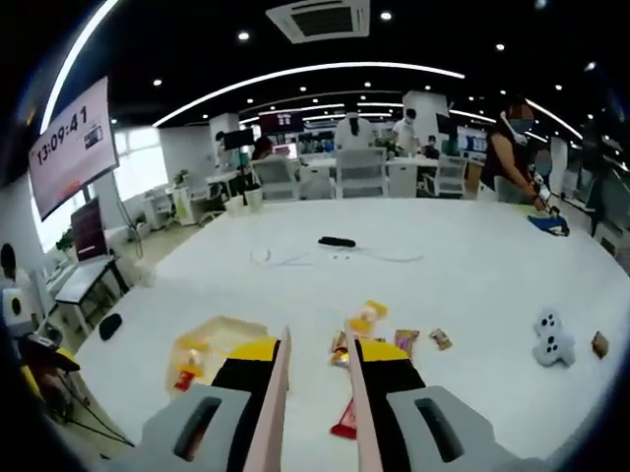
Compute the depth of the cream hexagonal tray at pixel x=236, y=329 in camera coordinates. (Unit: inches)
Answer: 13.7 in
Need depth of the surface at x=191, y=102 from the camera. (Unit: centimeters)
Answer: 298.9 cm
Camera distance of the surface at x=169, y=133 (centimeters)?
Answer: 388.4 cm
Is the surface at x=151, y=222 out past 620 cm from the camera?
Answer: no
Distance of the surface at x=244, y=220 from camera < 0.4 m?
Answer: no
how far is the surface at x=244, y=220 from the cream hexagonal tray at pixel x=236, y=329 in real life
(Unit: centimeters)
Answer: 68.1 cm
